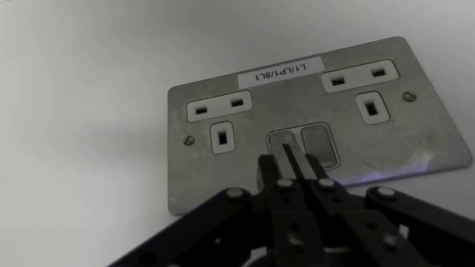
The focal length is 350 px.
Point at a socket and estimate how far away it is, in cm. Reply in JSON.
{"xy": [298, 108], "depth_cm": 19.3}
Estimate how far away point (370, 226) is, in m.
0.10
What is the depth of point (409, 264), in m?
0.08
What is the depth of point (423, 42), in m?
0.20
